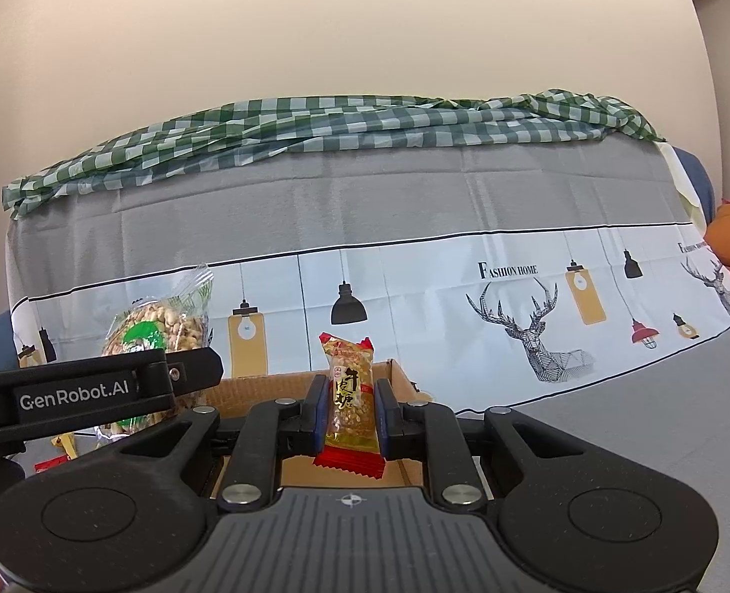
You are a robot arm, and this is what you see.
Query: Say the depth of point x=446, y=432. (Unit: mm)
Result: 81 millimetres
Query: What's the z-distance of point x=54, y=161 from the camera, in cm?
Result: 63.4 centimetres
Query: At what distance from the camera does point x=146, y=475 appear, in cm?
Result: 5.5 centimetres
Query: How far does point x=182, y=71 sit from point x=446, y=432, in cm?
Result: 89.5 centimetres
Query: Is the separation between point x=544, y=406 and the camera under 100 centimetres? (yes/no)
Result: yes
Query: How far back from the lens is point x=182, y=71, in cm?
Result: 65.6 centimetres
